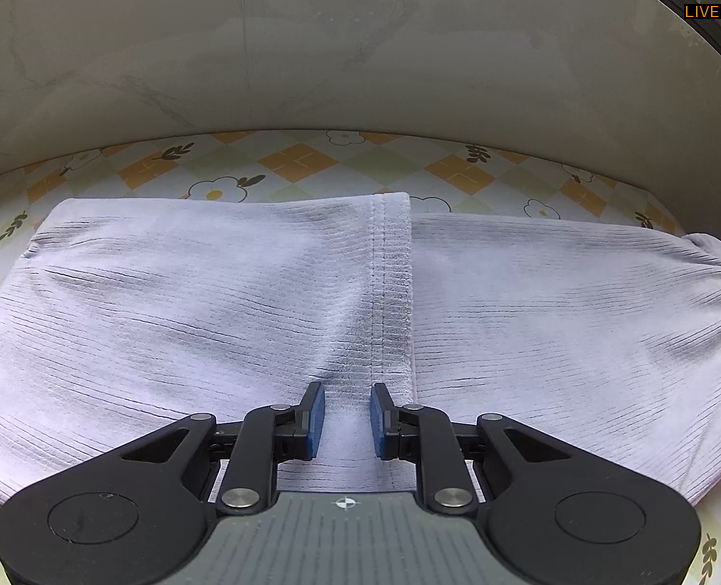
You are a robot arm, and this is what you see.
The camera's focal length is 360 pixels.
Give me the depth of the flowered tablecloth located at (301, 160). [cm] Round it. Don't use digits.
thirty-two centimetres

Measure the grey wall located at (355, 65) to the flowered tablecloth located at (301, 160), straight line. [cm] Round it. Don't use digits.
ten centimetres

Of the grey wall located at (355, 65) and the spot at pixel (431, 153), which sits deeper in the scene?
the spot at pixel (431, 153)

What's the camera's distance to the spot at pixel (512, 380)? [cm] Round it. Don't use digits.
seventeen centimetres

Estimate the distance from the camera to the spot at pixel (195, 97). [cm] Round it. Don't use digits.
thirty-one centimetres

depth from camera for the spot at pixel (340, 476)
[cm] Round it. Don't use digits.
thirteen centimetres

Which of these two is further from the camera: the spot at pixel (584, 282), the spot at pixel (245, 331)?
the spot at pixel (584, 282)

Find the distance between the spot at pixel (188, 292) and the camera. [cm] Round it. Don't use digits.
seventeen centimetres

